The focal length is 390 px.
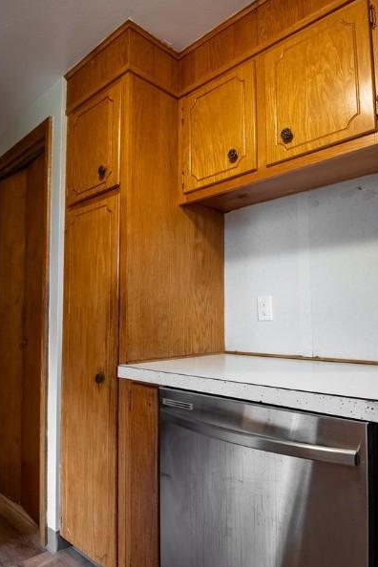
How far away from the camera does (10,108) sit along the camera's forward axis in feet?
7.92

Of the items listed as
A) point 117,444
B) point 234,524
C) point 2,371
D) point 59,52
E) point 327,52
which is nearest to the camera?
point 234,524

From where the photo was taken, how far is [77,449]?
180 cm

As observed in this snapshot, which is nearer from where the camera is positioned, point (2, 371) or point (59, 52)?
point (59, 52)

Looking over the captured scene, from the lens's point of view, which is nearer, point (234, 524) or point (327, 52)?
point (234, 524)

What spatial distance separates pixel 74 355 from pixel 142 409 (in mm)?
557

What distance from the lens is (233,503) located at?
1.12 metres

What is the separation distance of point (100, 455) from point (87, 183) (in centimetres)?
122

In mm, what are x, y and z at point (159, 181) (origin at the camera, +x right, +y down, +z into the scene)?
(-131, -459, 1768)

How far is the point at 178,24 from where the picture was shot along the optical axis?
1.69 m

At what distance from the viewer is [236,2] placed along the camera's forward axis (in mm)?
1562

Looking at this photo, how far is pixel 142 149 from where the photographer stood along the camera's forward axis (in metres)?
1.71

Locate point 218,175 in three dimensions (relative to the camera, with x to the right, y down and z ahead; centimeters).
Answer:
(12, -46, 166)

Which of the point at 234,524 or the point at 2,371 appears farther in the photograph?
the point at 2,371

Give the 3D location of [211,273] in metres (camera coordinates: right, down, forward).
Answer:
(0.11, -0.05, 1.96)

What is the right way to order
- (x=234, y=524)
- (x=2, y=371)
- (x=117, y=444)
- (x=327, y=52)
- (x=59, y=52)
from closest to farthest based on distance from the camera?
(x=234, y=524) < (x=327, y=52) < (x=117, y=444) < (x=59, y=52) < (x=2, y=371)

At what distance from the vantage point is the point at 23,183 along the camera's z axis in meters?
2.62

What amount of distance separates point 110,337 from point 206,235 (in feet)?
2.30

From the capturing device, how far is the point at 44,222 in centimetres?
224

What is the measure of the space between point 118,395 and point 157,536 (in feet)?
1.69

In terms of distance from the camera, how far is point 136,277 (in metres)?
1.64

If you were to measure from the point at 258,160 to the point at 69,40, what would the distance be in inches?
42.1

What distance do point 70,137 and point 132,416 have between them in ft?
4.64
